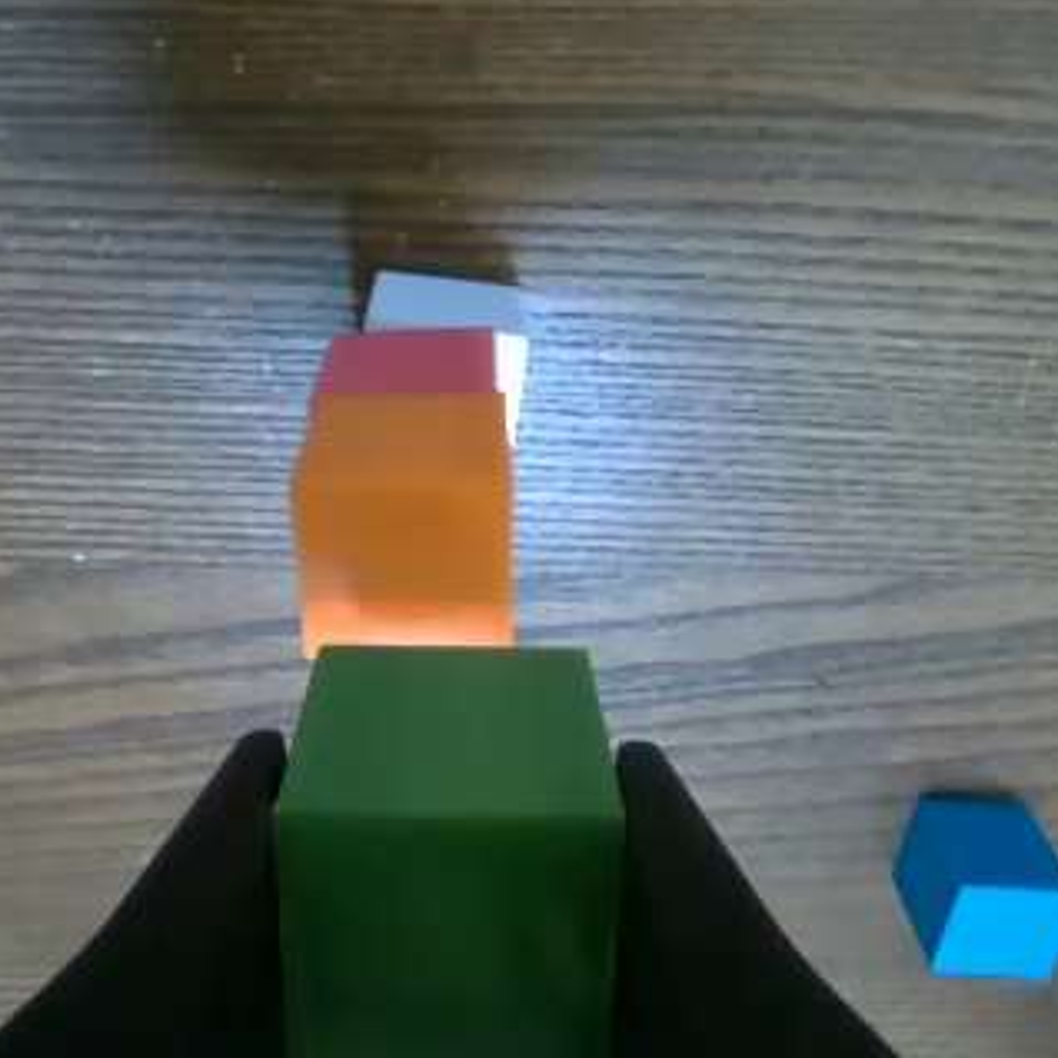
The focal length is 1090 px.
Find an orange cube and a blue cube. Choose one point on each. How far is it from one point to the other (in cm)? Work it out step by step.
Orange cube: at (407, 460), depth ≈ 13.1 cm
Blue cube: at (989, 893), depth ≈ 22.2 cm
Difference in the image plane ≈ 14.6 cm
Depth difference = 22.2 − 13.1 = 9.1 cm
Distance = √(difference in the image plane² + depth difference²) = √(14.6² + 9.1²) = 17.2 cm
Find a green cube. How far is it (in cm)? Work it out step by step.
Pixel: (450, 810)
Opposite edges: (277, 851), (620, 851)
Span in the image = 620 − 277 = 343 px
Real span ≈ 2.6 cm
Depth = focal length × real span ÷ span in the image = 1090 × 2.6 ÷ 343 = 8.3 cm
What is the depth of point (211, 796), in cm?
8.7
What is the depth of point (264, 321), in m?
0.20
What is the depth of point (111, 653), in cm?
23.0
